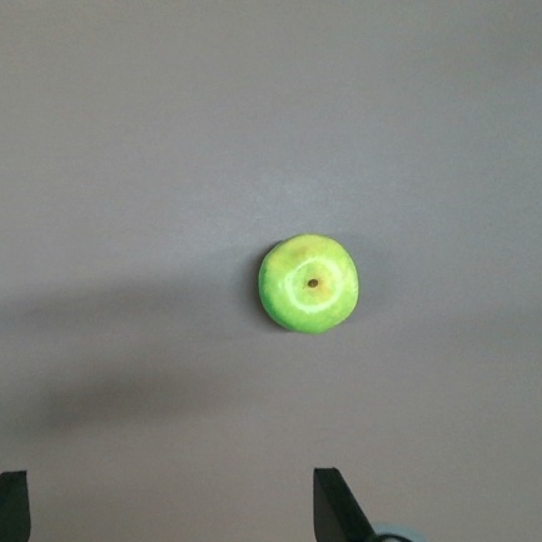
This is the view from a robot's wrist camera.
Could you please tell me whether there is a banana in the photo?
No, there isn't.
How far does the hand have to reach forward to get level with the apple at <307, 282> (inches)?
~8.7 inches
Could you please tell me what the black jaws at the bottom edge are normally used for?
Gripping and holding objects
What left-right and up-down translation of the end effector aligns it with the apple at <307, 282>, leaving depth alone (inches)?
3.7 inches to the right, then 2.0 inches up
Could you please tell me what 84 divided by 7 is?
12
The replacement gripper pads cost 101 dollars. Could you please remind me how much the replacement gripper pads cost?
101 dollars
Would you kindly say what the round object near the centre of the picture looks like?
A green apple
